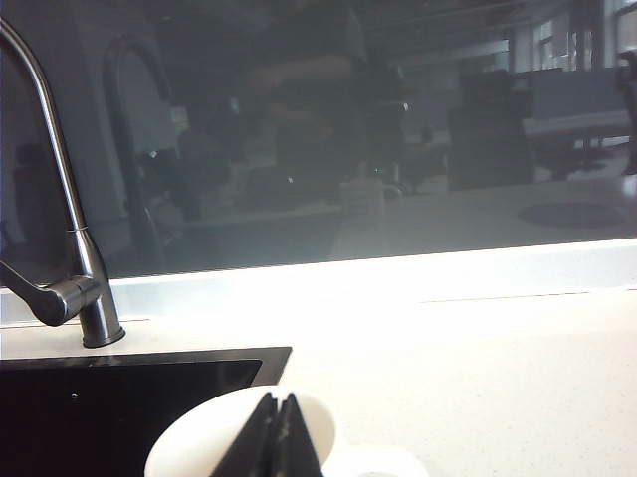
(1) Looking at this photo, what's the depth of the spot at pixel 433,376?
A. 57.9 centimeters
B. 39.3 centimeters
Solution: B.
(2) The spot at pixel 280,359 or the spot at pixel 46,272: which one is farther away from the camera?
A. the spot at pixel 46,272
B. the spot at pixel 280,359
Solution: A.
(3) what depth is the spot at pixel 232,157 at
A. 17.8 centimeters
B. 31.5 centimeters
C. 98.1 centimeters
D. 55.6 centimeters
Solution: D.
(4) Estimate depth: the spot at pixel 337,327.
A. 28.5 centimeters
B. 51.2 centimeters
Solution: B.
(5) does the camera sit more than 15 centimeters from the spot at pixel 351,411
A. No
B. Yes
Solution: B.
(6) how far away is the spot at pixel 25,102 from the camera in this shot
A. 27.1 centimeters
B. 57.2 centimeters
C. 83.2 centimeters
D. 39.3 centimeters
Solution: B.
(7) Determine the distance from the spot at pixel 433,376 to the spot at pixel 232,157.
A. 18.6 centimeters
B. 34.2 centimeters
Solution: B.
